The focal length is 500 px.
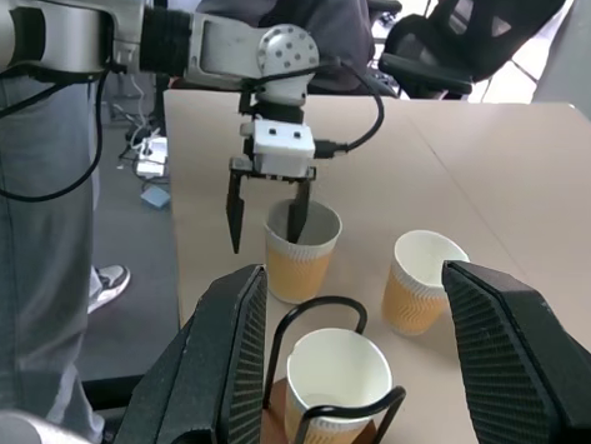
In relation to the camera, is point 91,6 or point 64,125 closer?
point 91,6

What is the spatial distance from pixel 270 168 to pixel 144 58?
0.135 meters

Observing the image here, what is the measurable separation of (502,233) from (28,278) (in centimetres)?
65.8

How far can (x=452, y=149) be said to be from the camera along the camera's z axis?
750 mm

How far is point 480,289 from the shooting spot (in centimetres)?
8.5

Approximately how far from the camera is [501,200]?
2.184 feet

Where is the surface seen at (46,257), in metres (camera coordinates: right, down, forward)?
(-0.360, 0.051, 0.720)

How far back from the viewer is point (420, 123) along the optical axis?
31.32 inches

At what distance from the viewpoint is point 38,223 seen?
2.245 feet

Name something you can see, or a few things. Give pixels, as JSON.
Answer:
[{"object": "person", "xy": [8, 205]}]

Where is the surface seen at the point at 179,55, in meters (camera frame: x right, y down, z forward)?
(-0.094, -0.134, 0.398)

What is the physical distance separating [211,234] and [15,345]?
1.493 ft

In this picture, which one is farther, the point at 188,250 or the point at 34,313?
the point at 34,313

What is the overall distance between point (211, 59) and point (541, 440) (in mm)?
388

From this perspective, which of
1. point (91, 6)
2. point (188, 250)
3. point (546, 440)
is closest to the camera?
point (546, 440)

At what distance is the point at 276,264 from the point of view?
45.7 cm

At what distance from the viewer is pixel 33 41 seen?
1.158ft

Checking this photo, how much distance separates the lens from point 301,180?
0.411 metres
